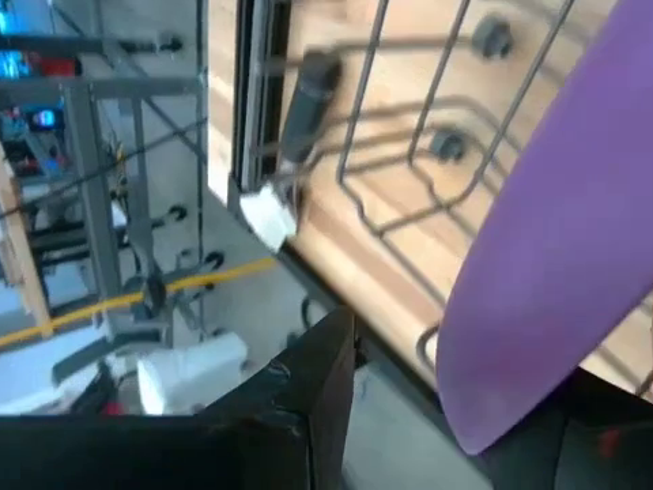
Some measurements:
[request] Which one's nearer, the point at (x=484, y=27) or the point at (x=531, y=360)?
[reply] The point at (x=531, y=360).
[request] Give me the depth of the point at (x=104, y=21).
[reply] About 333.1 cm.
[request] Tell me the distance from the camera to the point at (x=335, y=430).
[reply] About 7.7 cm.
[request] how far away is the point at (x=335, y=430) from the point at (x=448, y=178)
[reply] About 29.5 cm.
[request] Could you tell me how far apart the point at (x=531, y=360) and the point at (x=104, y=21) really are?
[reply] About 399.2 cm.
